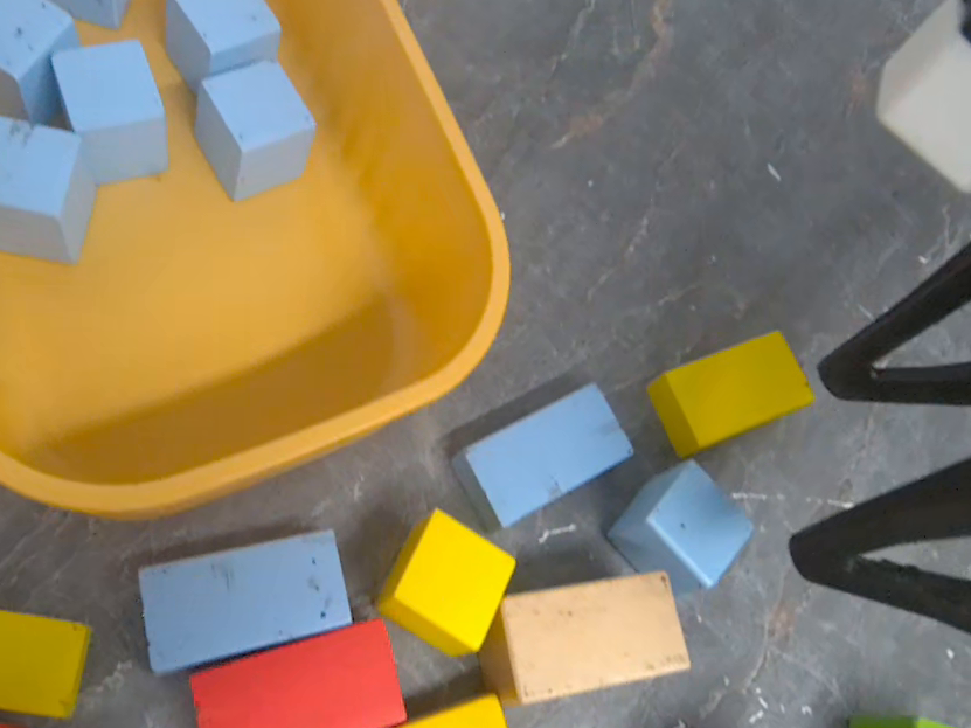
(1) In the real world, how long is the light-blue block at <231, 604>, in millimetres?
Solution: 59 millimetres.
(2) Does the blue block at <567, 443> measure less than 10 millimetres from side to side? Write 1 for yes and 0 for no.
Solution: 0
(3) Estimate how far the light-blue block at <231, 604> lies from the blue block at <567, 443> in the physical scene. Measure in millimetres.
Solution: 126 millimetres.
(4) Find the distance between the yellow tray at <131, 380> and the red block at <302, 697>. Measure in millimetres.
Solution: 110 millimetres.
